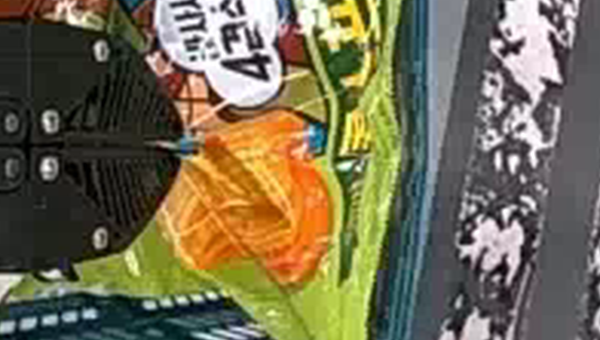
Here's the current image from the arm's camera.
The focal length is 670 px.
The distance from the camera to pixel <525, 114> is 187 cm.
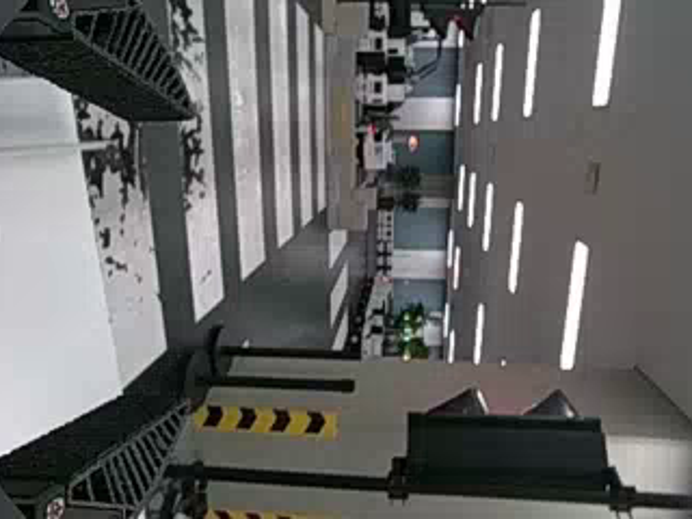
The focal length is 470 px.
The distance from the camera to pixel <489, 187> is 855 cm.
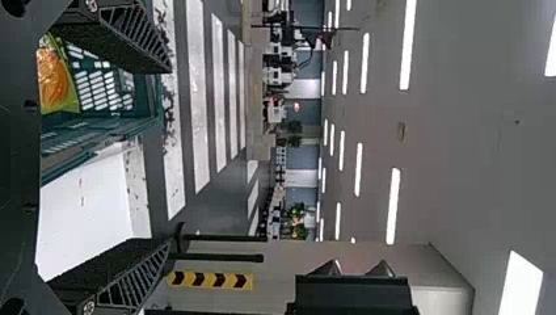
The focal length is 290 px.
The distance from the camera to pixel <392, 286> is 176 cm.
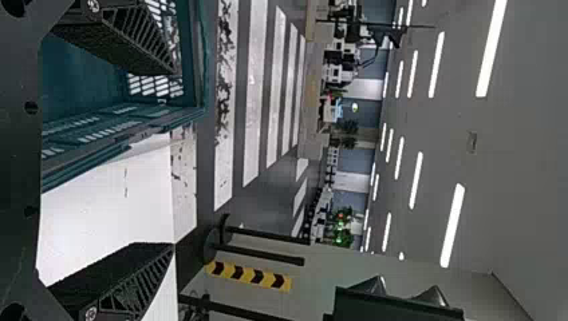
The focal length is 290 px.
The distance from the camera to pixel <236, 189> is 319 cm.
